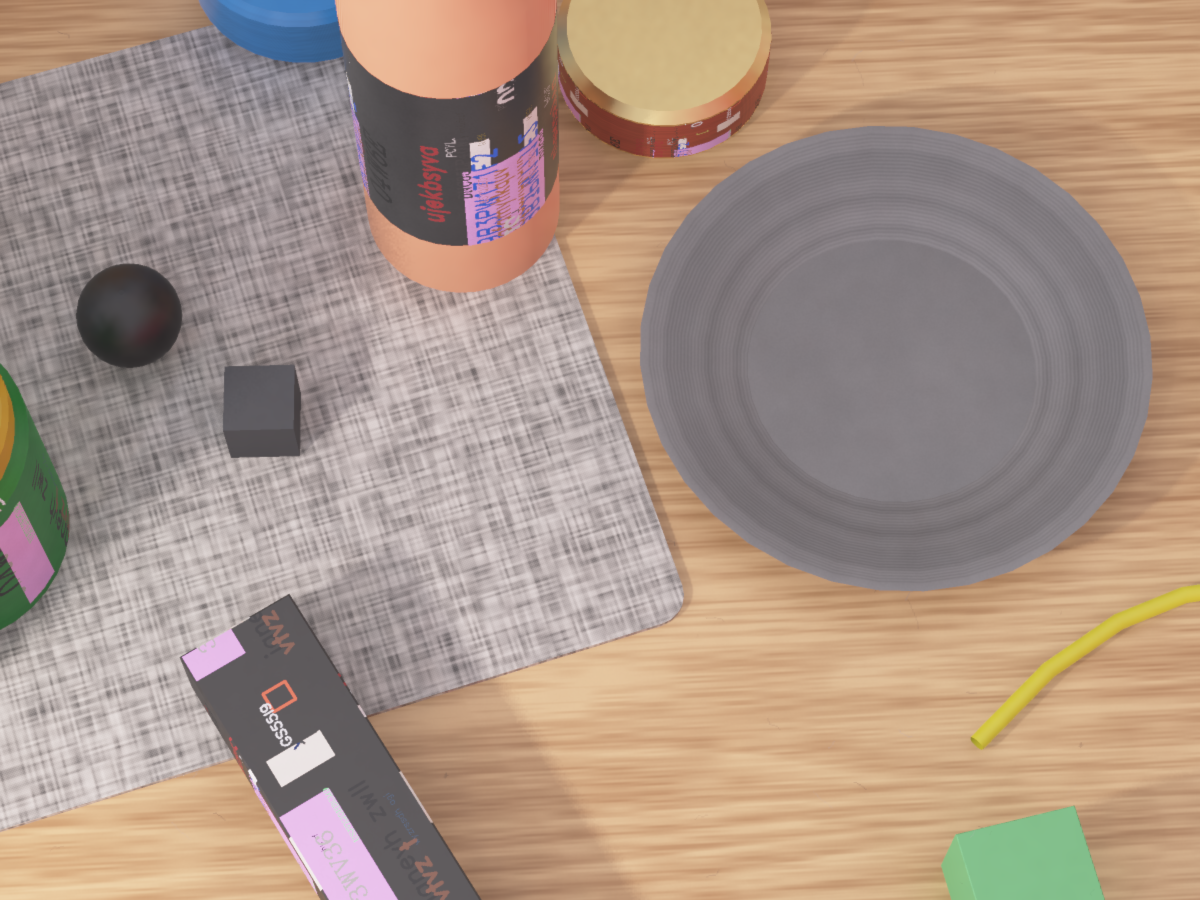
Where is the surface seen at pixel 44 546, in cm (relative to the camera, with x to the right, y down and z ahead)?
(-20.1, 3.5, 101.2)

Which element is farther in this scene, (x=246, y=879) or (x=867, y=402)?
(x=867, y=402)

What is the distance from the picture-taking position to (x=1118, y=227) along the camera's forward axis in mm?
1106

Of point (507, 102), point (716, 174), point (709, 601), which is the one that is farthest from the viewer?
point (716, 174)

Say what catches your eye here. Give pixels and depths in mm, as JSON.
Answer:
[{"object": "can", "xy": [663, 71], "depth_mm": 1092}, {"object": "ball", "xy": [129, 315], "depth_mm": 1043}]

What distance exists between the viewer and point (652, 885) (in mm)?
1002

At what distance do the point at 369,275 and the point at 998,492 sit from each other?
258mm

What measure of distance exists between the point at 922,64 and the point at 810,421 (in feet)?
0.55

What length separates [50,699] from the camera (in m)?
1.02

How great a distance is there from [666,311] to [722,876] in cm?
21.8

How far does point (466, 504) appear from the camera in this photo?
1055 millimetres

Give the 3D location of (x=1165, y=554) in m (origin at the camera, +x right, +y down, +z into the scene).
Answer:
(0.213, 0.039, 1.052)

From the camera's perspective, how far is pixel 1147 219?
3.633 feet

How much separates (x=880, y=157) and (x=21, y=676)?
0.39 m

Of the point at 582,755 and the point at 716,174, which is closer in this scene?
the point at 582,755

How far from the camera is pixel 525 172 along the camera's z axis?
102.2 centimetres

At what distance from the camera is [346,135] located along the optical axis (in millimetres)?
1117

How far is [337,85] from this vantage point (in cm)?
112.6
